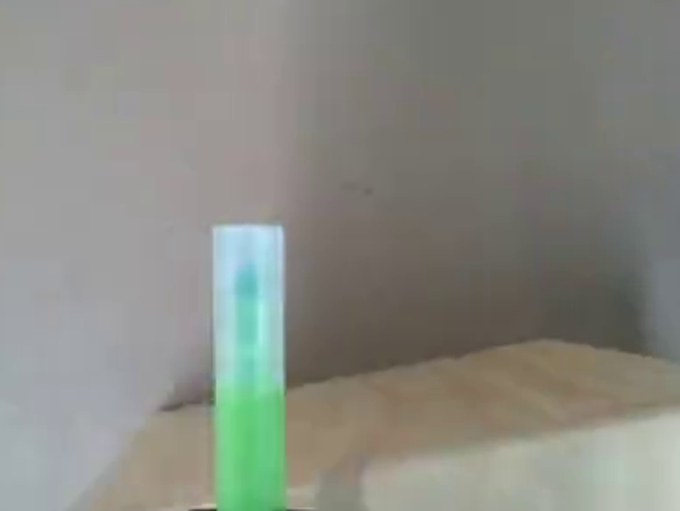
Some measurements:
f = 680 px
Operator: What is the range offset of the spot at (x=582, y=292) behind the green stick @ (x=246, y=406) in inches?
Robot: 12.2 inches
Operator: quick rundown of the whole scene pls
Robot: A slim upright tube with a bright green lower part and a clear top stands in the foreground. Behind it are a tan surface and a plain greyish wall. The image is a bit blurry.
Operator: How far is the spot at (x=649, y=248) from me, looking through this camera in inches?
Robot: 18.0 inches
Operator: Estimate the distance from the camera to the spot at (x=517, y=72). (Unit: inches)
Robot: 17.9 inches
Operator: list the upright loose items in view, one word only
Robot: Tube
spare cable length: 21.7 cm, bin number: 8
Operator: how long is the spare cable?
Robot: The spare cable is 21.7 cm long.
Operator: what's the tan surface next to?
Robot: The tan surface is next to a plain grey wall.
